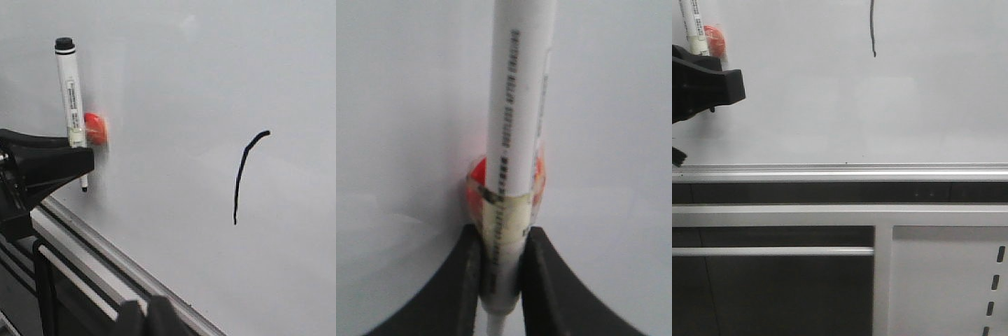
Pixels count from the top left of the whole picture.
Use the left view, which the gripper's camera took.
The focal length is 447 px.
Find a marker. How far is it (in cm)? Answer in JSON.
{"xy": [69, 91], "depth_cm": 34.9}
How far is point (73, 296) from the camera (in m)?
0.619
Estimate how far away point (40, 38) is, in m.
0.400
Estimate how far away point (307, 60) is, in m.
0.228
